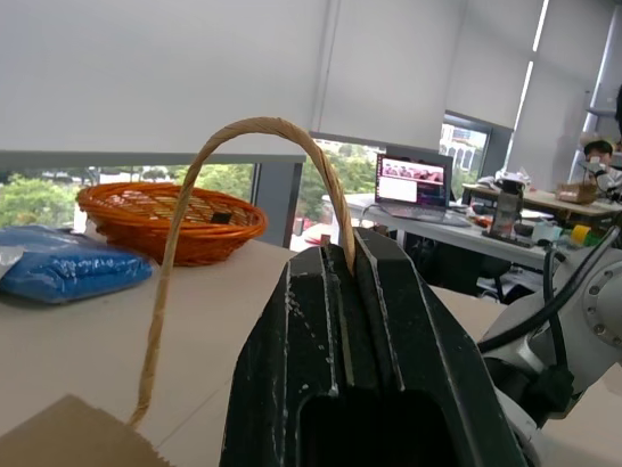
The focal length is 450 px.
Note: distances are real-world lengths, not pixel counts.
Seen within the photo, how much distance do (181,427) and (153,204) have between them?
0.482 metres

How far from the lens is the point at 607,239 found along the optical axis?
0.270m

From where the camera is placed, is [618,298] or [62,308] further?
[62,308]

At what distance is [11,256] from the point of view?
424 mm

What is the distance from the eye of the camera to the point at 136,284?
0.525 metres

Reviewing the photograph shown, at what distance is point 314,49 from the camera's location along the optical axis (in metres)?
1.427

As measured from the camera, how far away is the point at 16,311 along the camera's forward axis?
42.9 cm

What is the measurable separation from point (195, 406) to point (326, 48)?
4.542 feet

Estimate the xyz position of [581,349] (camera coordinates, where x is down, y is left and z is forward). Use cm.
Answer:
(6.6, -15.4, 26.1)

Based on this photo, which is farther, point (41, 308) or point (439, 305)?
point (41, 308)

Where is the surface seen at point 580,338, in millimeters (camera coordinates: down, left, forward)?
(60, -153, 261)

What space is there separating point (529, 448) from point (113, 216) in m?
0.488

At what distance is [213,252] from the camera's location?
0.606 metres

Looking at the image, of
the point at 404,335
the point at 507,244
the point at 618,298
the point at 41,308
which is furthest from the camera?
the point at 507,244

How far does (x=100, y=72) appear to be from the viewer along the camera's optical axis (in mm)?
860

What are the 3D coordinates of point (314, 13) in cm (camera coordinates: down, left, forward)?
(-68.1, -1.1, 137.6)

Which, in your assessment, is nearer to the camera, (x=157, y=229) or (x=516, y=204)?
(x=157, y=229)

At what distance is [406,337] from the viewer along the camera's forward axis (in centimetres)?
6.3

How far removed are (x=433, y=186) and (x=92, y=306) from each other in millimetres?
1383

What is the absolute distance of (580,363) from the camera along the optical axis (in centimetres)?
26.1

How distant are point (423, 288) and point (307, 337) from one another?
2.1 cm

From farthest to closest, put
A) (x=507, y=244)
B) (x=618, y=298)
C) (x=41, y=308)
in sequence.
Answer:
(x=507, y=244), (x=41, y=308), (x=618, y=298)

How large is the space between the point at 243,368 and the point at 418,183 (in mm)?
1630
